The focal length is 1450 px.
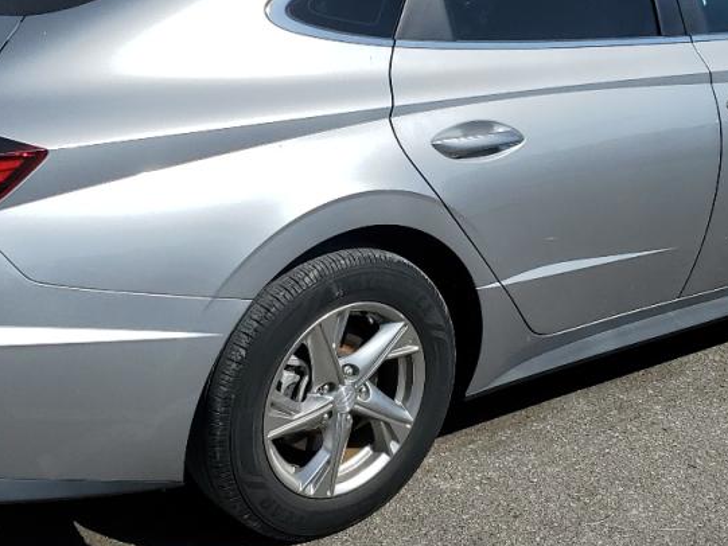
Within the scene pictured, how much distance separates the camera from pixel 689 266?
418 cm

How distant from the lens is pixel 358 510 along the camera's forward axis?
3.57m

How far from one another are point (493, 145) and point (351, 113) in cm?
42

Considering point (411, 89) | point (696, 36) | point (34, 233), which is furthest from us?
point (696, 36)

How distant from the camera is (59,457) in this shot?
307 cm

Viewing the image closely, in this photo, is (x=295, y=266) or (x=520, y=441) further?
(x=520, y=441)

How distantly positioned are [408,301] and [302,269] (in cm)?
35

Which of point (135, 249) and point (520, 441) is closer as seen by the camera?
point (135, 249)

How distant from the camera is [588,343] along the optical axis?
407 cm

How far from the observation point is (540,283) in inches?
149

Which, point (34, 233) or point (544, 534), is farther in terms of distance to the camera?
point (544, 534)

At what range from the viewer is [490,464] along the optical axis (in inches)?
158

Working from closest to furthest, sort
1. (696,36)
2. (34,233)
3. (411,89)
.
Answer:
(34,233)
(411,89)
(696,36)

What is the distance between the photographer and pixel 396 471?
362 centimetres

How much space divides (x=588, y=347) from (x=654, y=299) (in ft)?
0.83

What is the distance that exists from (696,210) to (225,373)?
1.60 m

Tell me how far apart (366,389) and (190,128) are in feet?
2.62

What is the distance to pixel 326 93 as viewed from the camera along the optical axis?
10.9 feet

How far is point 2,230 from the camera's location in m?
2.84

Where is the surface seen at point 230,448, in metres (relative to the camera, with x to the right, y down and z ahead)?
(-0.29, 0.39, 3.23)

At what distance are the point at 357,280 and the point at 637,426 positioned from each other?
1.32 m

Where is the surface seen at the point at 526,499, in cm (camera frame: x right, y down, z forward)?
(42, 59, 382)

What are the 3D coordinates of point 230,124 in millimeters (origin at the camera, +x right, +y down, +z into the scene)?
(-289, -323, 3145)
